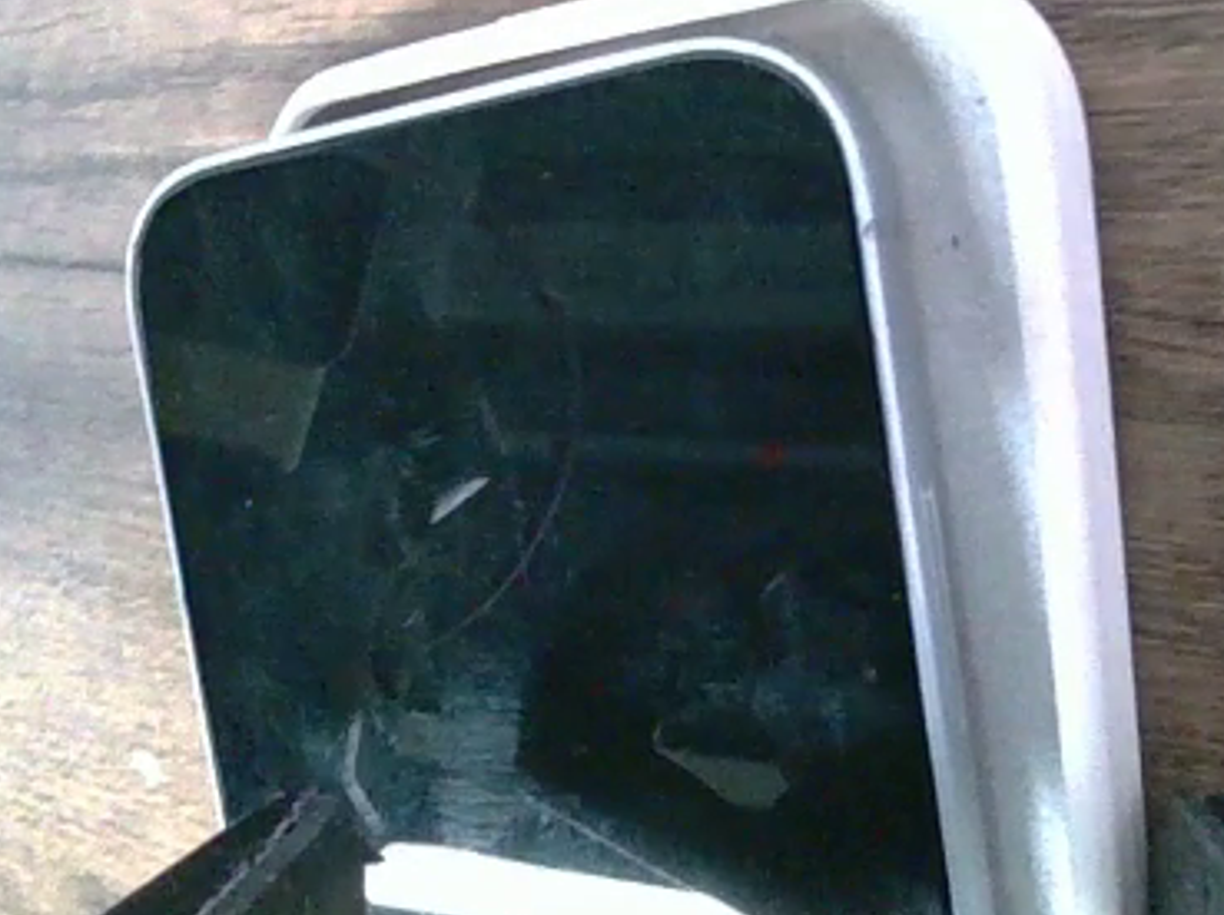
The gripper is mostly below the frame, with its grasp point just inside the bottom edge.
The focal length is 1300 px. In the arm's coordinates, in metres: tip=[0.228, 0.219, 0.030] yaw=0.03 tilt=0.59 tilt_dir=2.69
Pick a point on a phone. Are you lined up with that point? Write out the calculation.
Phone: pixel (545, 502)
Going straight down, the gripper lands at: (757, 871)
Gap right in the image ~ -0.017 m
Gap up in the image ~ 0.026 m
Image right, in the arm's axes = (cos(yaw), sin(yaw)) = (cos(0.03), sin(0.03)) = (1.000, 0.030)
Image up, in the arm's axes = (-sin(yaw), cos(yaw)) = (-0.030, 1.000)
Move = gap right * image right + gap up * image up = -0.017 * (1.000, 0.030) + 0.026 * (-0.030, 1.000) = (-0.018, 0.025) m
Goal = tip + move = (0.228, 0.219) + (-0.018, 0.025) = (0.210, 0.244) m
Length of the move = sqrt((-0.018)**2 + 0.025**2) = 0.031 m
Lined up (within 0.02 m)? 0.031 >= 0.02, so no
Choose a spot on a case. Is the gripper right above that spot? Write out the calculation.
Case: pixel (1010, 472)
Going straight down, the gripper lands at: (757, 871)
Gap right in the image ~ 0.017 m
Gap up in the image ~ 0.031 m
Image right, in the arm's axes = (cos(yaw), sin(yaw)) = (cos(0.03), sin(0.03)) = (1.000, 0.030)
Image up, in the arm's axes = (-sin(yaw), cos(yaw)) = (-0.030, 1.000)
Move = gap right * image right + gap up * image up = 0.017 * (1.000, 0.030) + 0.031 * (-0.030, 1.000) = (0.016, 0.032) m
Goal = tip + move = (0.228, 0.219) + (0.016, 0.032) = (0.244, 0.251) m
Length of the move = sqrt(0.016**2 + 0.032**2) = 0.036 m
Lined up (within 0.02 m)? 0.036 >= 0.02, so no
